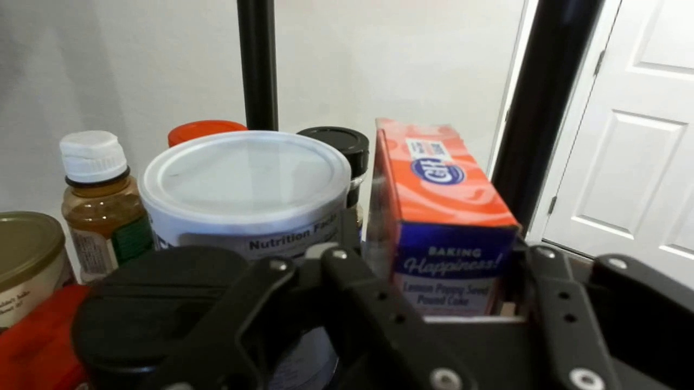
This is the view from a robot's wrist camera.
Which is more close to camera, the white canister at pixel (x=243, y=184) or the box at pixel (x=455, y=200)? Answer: the box
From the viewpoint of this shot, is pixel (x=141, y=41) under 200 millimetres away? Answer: no
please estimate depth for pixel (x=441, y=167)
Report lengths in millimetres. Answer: approximately 153 millimetres
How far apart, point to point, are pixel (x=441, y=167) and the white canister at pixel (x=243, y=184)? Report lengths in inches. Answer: approximately 3.7 inches
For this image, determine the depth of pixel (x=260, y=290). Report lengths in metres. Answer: approximately 0.104 metres
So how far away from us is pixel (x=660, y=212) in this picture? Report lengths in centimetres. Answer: approximately 189.0 centimetres
